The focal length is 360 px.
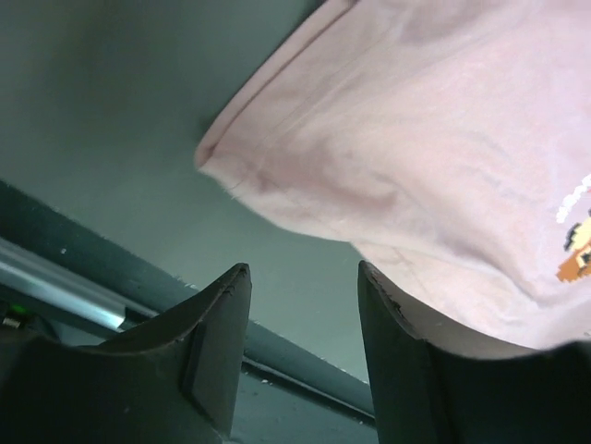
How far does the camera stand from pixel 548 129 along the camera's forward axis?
27.7 centimetres

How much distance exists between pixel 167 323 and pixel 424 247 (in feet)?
0.77

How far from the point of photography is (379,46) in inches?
7.82

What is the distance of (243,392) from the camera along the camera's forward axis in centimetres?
29.0

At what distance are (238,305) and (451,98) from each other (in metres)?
0.19

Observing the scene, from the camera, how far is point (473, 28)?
8.41 inches

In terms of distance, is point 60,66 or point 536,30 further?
point 536,30

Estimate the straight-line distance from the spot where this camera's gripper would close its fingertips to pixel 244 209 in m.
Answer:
0.08

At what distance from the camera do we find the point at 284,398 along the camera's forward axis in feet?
1.03

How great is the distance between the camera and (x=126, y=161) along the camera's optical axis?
0.18m

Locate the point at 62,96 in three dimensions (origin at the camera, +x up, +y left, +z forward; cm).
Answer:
(5.6, 10.5, 15.8)

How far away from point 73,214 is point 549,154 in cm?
34.1

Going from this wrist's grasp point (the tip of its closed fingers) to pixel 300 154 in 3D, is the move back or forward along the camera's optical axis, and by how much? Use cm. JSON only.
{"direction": "forward", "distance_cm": 6.2}

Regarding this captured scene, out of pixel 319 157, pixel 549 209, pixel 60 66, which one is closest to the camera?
pixel 60 66

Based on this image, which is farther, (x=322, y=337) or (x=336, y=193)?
(x=322, y=337)

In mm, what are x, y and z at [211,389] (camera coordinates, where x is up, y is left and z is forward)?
(-41, 22, 88)

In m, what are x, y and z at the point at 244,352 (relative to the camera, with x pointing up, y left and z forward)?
(-0.101, 0.043, 0.278)

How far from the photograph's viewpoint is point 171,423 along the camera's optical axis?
0.07m

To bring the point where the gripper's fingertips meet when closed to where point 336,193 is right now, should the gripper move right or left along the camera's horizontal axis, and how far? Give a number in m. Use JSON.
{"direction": "right", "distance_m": 0.022}

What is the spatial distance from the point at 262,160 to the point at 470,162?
0.515 ft

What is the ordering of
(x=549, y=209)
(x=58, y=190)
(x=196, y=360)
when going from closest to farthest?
(x=196, y=360) < (x=58, y=190) < (x=549, y=209)

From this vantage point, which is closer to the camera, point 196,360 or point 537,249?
point 196,360

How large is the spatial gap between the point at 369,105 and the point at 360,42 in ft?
0.12

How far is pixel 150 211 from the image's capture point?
19.6cm

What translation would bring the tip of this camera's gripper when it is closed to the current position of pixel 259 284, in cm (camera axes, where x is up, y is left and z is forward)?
(-2.3, 2.8, 9.7)

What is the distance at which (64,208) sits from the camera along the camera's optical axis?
0.588ft

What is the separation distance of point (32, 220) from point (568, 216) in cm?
42.3
